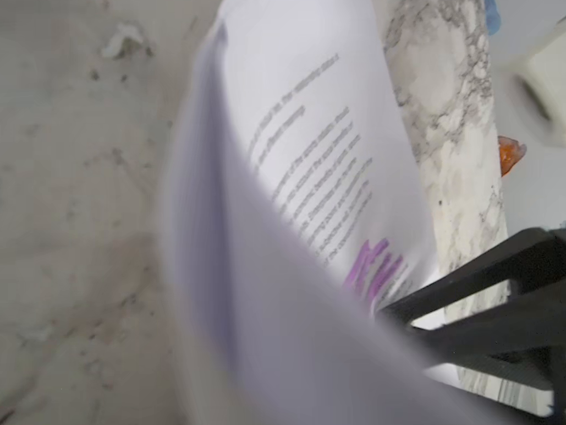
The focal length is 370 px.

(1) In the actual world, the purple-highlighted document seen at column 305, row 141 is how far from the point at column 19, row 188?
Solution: 8.6 cm
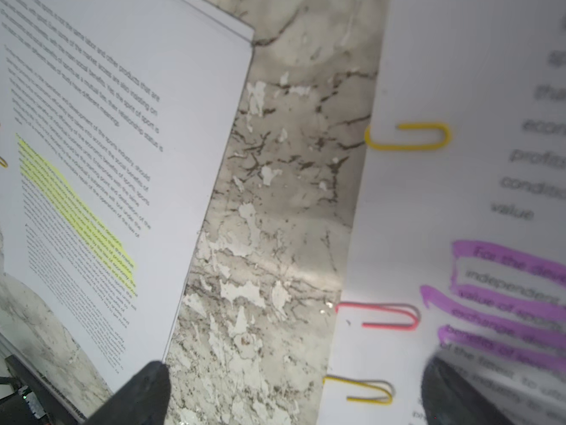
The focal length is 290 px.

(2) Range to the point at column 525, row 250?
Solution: 7.2 cm
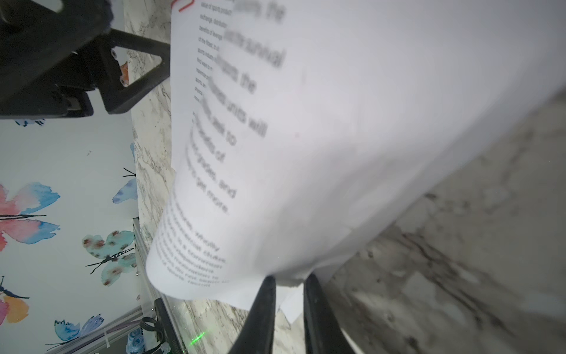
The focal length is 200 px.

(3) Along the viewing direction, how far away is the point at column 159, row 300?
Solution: 35.3 cm
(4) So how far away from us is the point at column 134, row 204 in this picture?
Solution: 47.2 cm
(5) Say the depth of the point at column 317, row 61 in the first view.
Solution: 13.7 cm
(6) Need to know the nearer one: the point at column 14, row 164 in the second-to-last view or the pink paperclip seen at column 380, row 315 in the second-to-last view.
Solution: the pink paperclip seen at column 380, row 315 in the second-to-last view
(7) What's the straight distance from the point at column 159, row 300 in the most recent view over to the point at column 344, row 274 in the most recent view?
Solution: 40.3 cm
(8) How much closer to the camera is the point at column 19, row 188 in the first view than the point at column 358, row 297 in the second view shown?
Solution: 3.3 cm
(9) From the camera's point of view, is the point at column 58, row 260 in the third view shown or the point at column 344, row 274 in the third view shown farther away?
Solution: the point at column 58, row 260 in the third view shown
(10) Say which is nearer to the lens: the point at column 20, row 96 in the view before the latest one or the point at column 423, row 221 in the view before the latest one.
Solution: the point at column 423, row 221 in the view before the latest one
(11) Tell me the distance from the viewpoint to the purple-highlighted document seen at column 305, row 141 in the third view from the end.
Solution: 13.0 cm
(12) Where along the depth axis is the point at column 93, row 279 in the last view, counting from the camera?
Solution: 47.2 cm
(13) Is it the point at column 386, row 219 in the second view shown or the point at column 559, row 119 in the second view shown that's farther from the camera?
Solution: the point at column 386, row 219 in the second view shown
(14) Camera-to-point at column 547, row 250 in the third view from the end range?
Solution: 14.5 cm
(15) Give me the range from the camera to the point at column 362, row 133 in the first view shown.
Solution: 16.5 cm
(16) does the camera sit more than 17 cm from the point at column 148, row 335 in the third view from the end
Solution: nope
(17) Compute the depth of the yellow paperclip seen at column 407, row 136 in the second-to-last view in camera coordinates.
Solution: 7.9 cm
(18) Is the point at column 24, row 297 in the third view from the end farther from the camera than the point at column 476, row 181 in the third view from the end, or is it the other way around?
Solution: the point at column 476, row 181 in the third view from the end
